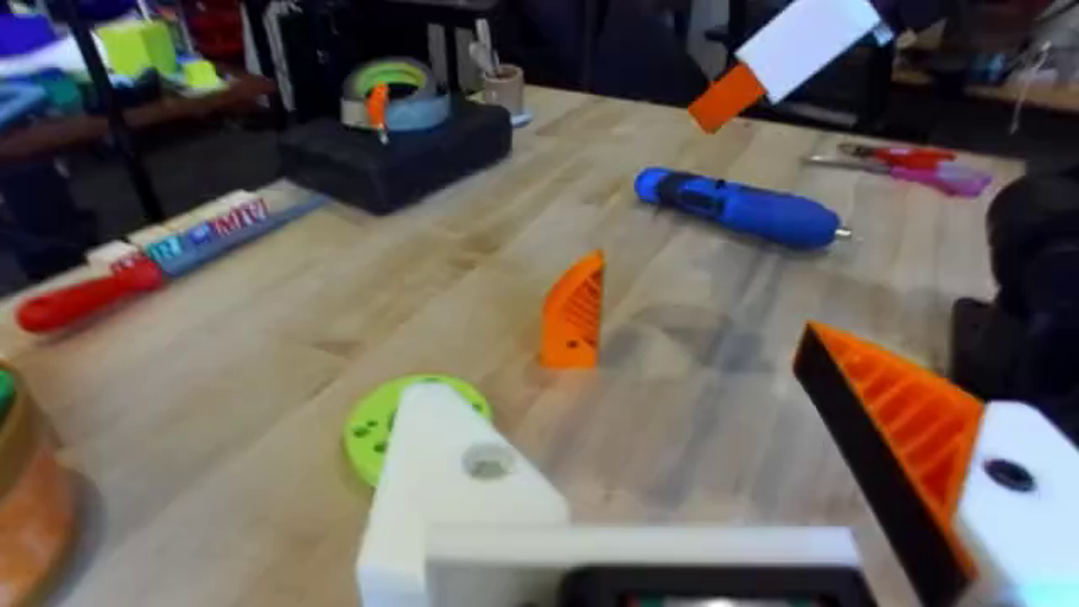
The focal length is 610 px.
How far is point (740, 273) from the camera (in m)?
0.556
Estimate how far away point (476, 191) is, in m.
0.703
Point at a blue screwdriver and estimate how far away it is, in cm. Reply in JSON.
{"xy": [740, 206], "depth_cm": 59.4}
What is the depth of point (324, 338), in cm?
47.6
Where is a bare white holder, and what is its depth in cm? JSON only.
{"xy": [449, 489], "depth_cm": 10.1}
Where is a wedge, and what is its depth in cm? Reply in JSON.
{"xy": [574, 312], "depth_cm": 42.2}
